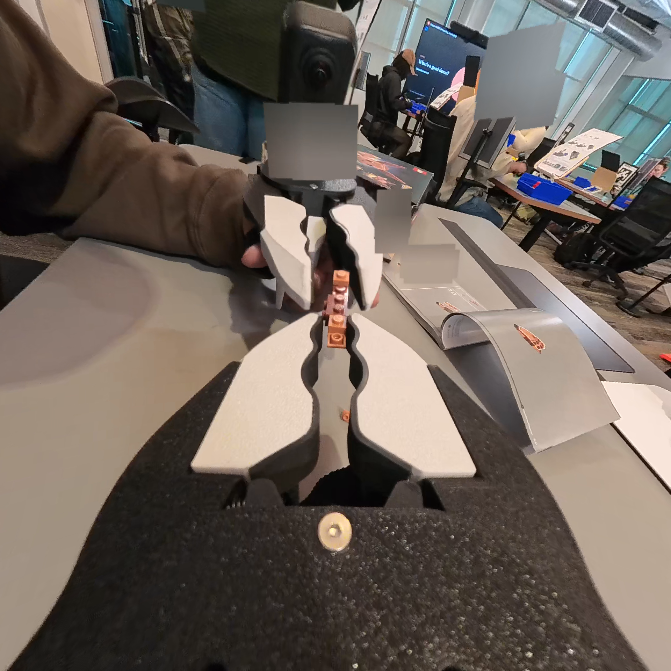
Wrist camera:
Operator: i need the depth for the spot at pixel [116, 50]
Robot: roughly 112.3 in
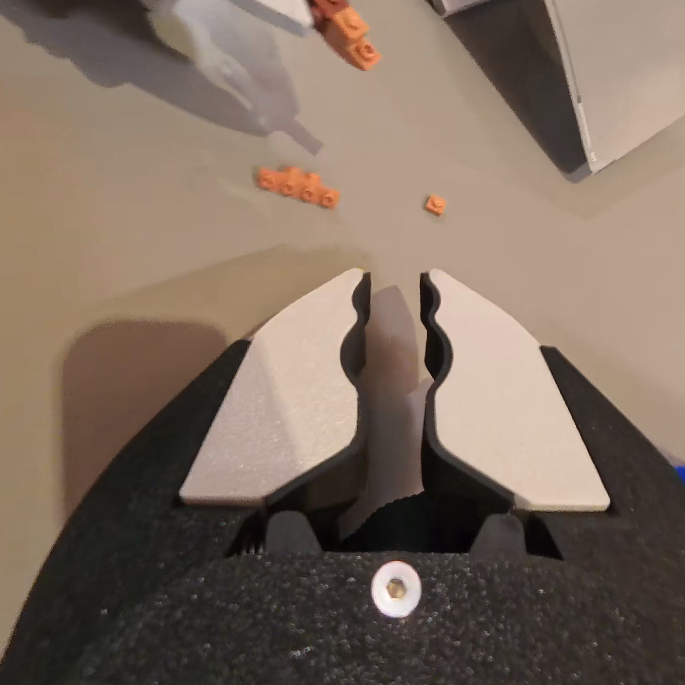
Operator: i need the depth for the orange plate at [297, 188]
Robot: roughly 6.4 in
